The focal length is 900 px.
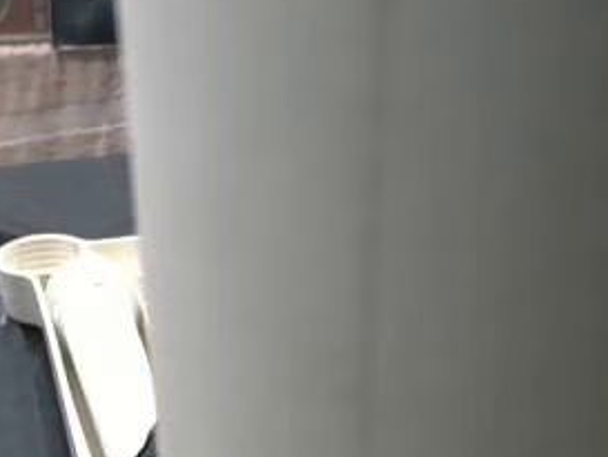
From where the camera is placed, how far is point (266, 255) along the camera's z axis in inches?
1.79

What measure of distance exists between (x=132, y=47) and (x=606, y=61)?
24 millimetres

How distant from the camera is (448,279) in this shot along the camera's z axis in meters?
0.042

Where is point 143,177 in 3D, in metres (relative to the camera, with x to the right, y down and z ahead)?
(-0.009, -0.003, 0.051)

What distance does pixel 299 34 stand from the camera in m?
0.041

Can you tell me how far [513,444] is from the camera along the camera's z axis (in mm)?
45

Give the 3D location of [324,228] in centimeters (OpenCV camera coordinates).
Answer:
(0.1, 0.0, 4.4)

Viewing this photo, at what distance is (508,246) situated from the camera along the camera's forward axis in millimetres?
41

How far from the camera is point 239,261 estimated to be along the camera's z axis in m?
0.047

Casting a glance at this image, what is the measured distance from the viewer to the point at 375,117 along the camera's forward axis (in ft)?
0.135

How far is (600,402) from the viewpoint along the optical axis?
4.3cm

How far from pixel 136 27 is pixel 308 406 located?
2.2cm

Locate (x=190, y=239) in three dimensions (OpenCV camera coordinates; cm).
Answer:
(-0.6, 0.1, 4.9)

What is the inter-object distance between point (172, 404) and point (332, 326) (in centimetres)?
1.4

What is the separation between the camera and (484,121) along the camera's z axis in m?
0.040
